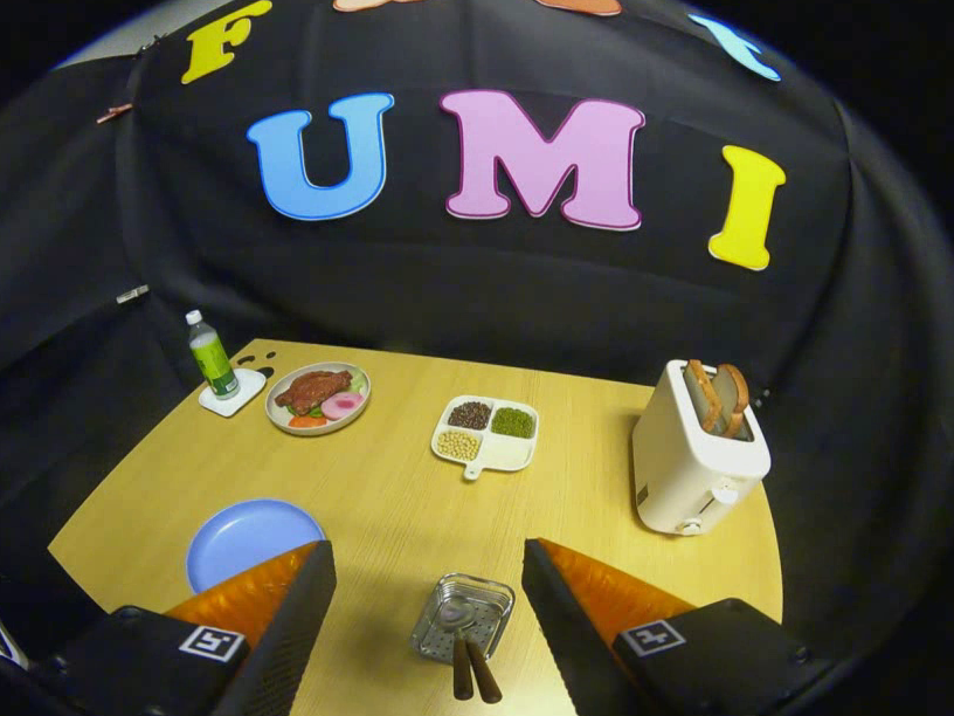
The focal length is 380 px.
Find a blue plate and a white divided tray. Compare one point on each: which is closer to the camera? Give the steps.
Blue plate: at (243, 537), depth ≈ 45.1 cm
White divided tray: at (489, 434), depth ≈ 59.4 cm
Comparison: 45.1 < 59.4
Closer to the camera: blue plate
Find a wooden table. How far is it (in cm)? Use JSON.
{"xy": [399, 517], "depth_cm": 48.8}
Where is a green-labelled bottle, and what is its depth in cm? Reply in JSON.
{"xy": [213, 357], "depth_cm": 67.4}
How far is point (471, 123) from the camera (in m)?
0.48
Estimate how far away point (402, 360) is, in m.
0.84
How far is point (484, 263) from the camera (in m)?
0.69
